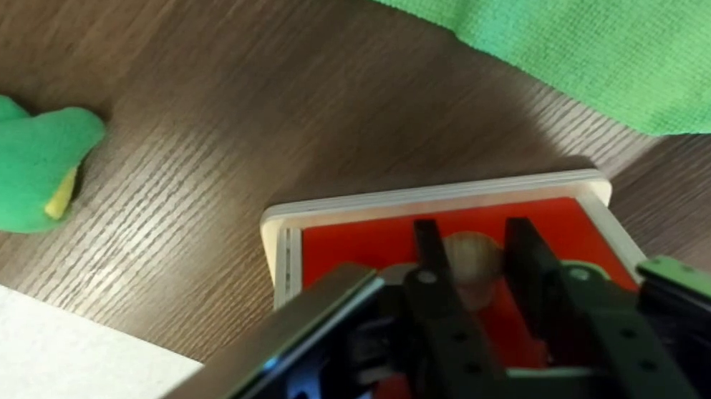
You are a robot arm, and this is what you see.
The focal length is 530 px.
Pick the nearer of the spot at (x=96, y=221) and the spot at (x=461, y=269).
=> The spot at (x=461, y=269) is the nearer one.
Give the 3D distance separating the spot at (x=616, y=67) and the round wooden knob at (x=472, y=259).
=> Somewhere around 92 mm.
In this picture, how far from the camera is the round wooden knob at (x=472, y=259)?
=> The camera is 165 mm from the round wooden knob at (x=472, y=259).
distance from camera to the spot at (x=616, y=67)?
=> 186 mm.
So how far away from us is the spot at (x=23, y=369) in this picture?
=> The depth is 1352 mm.
Of the spot at (x=31, y=175) and the spot at (x=103, y=359), which has the smaller depth?
=> The spot at (x=31, y=175) is closer.
